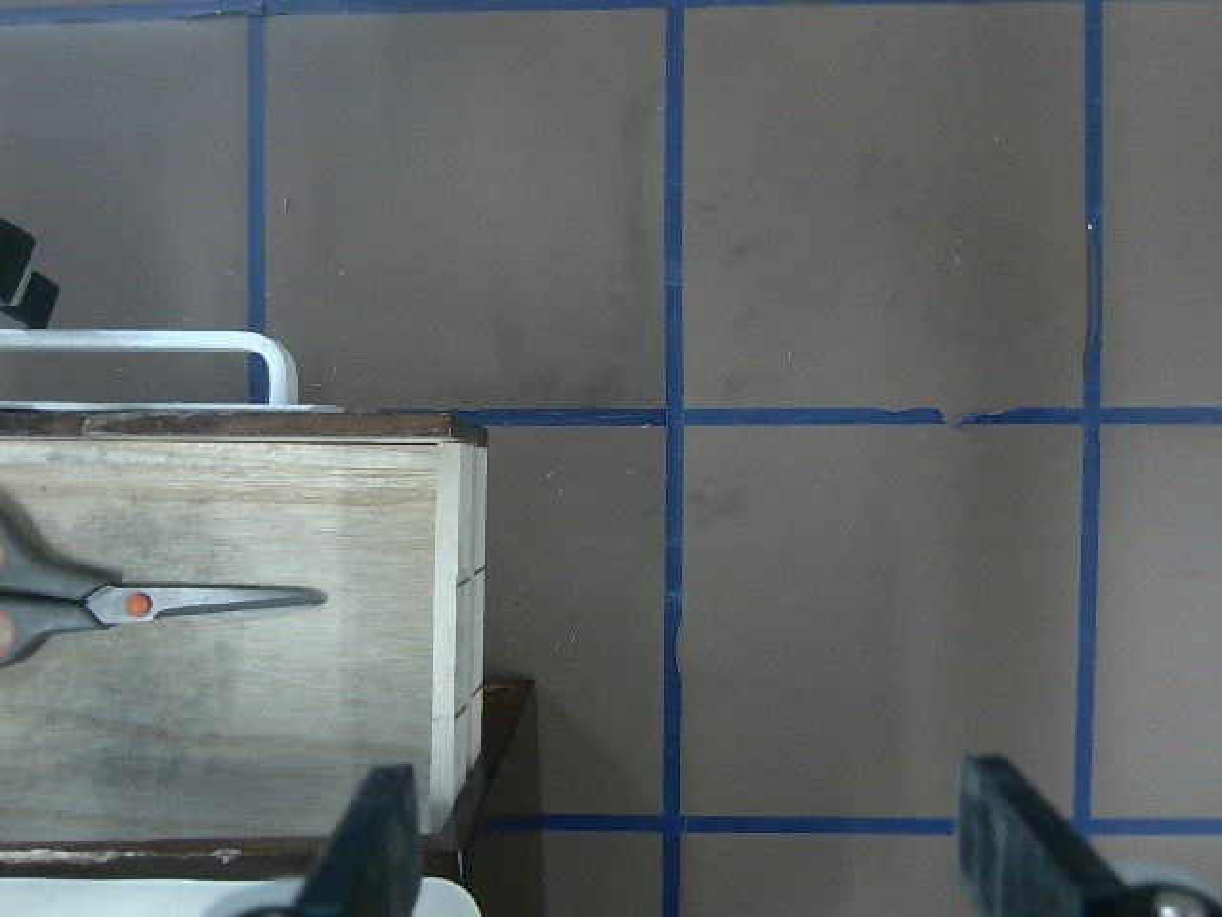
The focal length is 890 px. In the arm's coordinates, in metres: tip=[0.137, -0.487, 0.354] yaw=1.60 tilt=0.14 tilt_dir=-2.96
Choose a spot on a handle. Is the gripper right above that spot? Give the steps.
Handle: pixel (27, 619)
Where the gripper would land: (655, 581)
Gap right in the image ≈ -0.277 m
Gap up in the image ≈ 0.002 m
Image right, in the arm's axes = (cos(yaw), sin(yaw)) = (cos(1.60), sin(1.60)) = (-0.029, 1.000)
Image up, in the arm's axes = (-sin(yaw), cos(yaw)) = (-1.000, -0.029)
Move = gap right × image right + gap up × image up = -0.277 × (-0.029, 1.000) + 0.002 × (-1.000, -0.029) = (0.006, -0.277) m
Goal = tip + move = (0.137, -0.487) + (0.006, -0.277) = (0.143, -0.764) m
Length of the move = √(0.006² + (-0.277)²) = 0.277 m
Lined up (within 0.02 m)? 0.277 ≥ 0.02, so no
